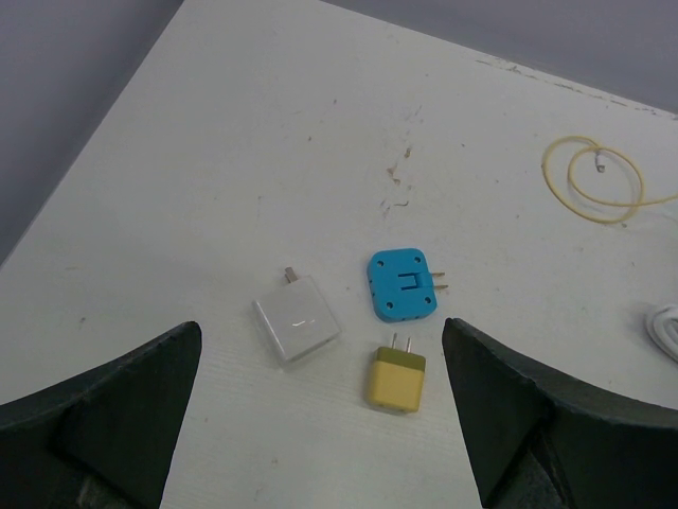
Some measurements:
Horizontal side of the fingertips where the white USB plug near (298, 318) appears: left
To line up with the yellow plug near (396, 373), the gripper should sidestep right.
